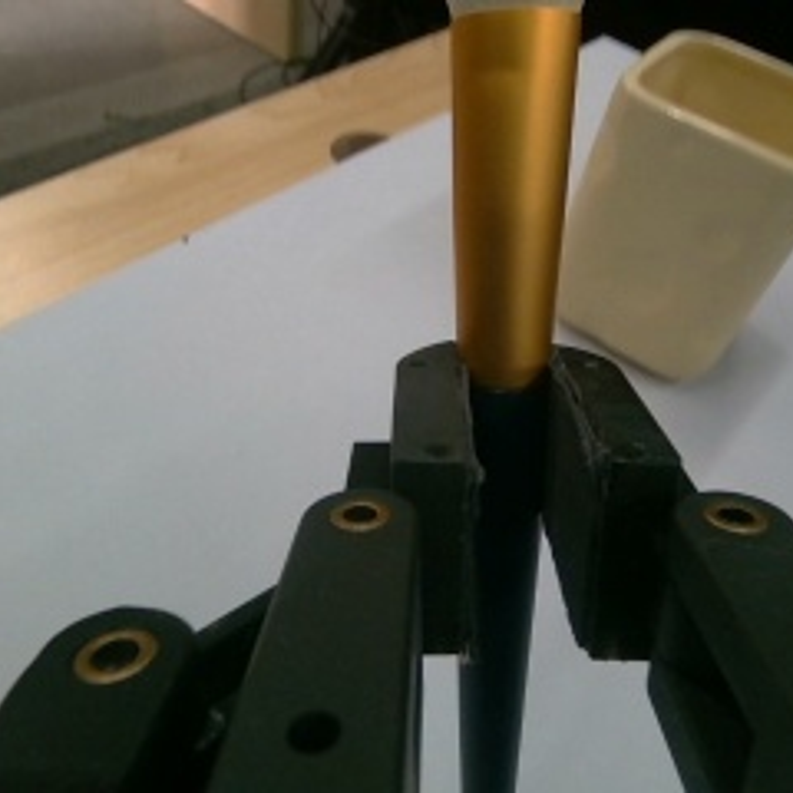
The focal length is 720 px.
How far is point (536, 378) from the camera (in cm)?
9.5
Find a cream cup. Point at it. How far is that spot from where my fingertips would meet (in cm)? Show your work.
Where the fingertips would meet: at (493, 409), depth: about 11.2 cm
Cream cup: at (712, 199), depth: about 25.1 cm
Ahead = object depth - fingertip depth = 25.1 - 11.2 = 13.9 cm
Right of the fingertips: about 8.9 cm
Down from the fingertips: about -7.1 cm
Distance = sqrt(ahead^2 + right^2 + down^2) = sqrt(13.9^2 + 8.9^2 + (-7.1)^2) = 18.0 cm
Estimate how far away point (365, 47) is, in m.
1.473
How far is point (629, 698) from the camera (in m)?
0.225
